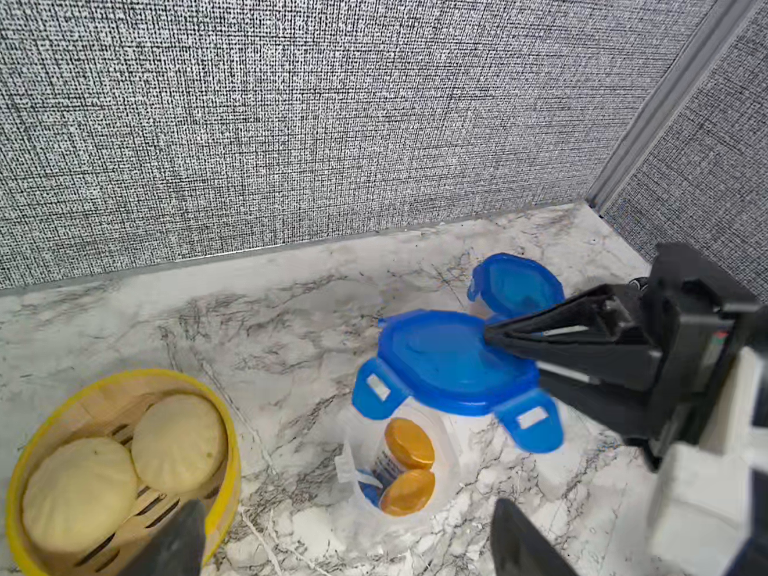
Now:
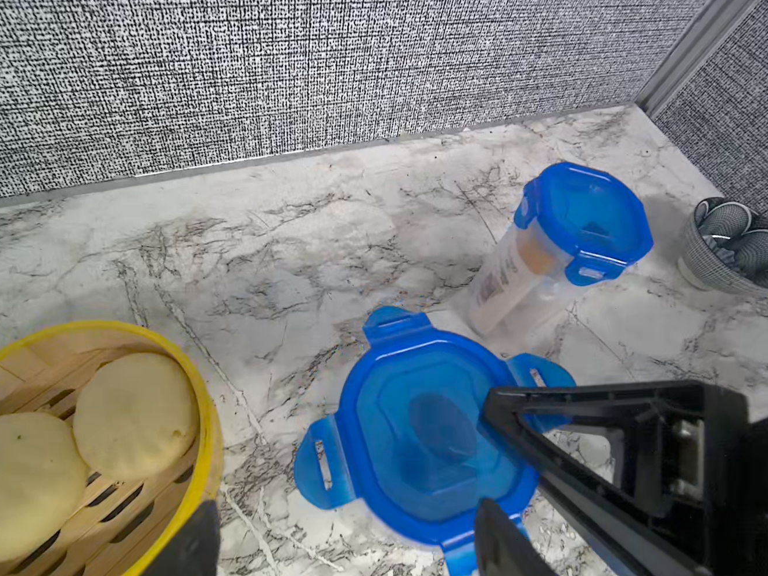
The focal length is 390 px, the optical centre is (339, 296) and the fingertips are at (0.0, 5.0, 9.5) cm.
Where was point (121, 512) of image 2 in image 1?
[161, 521]
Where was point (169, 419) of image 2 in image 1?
[204, 444]
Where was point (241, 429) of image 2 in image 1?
[255, 462]
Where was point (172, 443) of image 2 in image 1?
[206, 463]
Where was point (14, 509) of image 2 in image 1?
[87, 509]
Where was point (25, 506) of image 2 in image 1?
[94, 508]
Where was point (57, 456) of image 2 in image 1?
[120, 470]
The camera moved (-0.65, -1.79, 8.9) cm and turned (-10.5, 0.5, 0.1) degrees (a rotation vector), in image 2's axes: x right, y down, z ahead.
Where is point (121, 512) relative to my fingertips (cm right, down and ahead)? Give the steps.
In image 1: (161, 521)
Lens distortion: small
With the camera's turn undone = (161, 521) rotated by (10.5, -0.5, -0.1) degrees = (172, 435)
Parallax in y = 435 − 512 = -77 px
Pixels from centre = 435 − 296 = 139 px
Depth = (focal length × move down − pixels from centre × move ahead) / parallax = (390 × (-1.79) − 139 × 8.9) / (-77) = (-698.1 − 1237.1) / (-77) = -1935.2 / (-77) = 25.1 cm
Right of the camera ≈ -14.0 cm
Down from the camera ≈ 13.0 cm
Offset = (right, down, depth) − fingertips = (-14.0, 13.0, 25.1) − (0.0, 5.0, 9.5) = (-14.0, 8.0, 15.6) cm
Would closing now pinch that exact spot? no
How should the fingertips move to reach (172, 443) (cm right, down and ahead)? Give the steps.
In image 1: (206, 463)
Lens distortion: small
With the camera's turn undone = (206, 463) rotated by (10.5, -0.5, -0.1) degrees = (210, 384)
Parallax in y = 384 − 443 = -59 px
Pixels from centre = 384 − 296 = 88 px
Depth = (focal length × move down − pixels from centre × move ahead) / parallax = (390 × (-1.79) − 88 × 8.9) / (-59) = (-698.1 − 783.2) / (-59) = -1481.3 / (-59) = 25.1 cm
Right of the camera ≈ -10.8 cm
Down from the camera ≈ 8.9 cm
Offset = (right, down, depth) − fingertips = (-10.8, 8.9, 25.1) − (0.0, 5.0, 9.5) = (-10.8, 3.9, 15.6) cm
Would closing now pinch that exact spot? no
